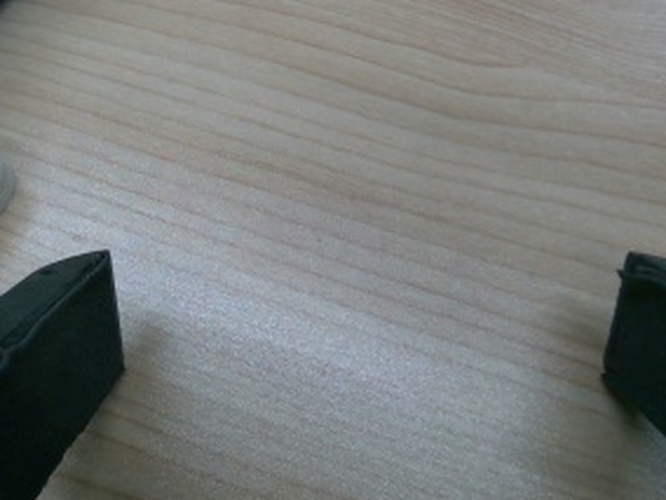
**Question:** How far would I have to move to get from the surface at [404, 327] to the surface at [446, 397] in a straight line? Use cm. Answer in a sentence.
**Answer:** I get 1.5 centimetres.

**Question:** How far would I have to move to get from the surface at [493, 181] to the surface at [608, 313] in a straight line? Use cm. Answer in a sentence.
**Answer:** I get 3.6 centimetres.

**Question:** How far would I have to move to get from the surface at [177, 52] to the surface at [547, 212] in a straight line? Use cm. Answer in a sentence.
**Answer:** I get 9.9 centimetres.

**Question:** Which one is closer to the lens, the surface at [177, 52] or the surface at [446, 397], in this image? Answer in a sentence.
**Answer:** The closer one is the surface at [446, 397].

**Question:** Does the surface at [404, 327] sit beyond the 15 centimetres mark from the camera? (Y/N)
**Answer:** N

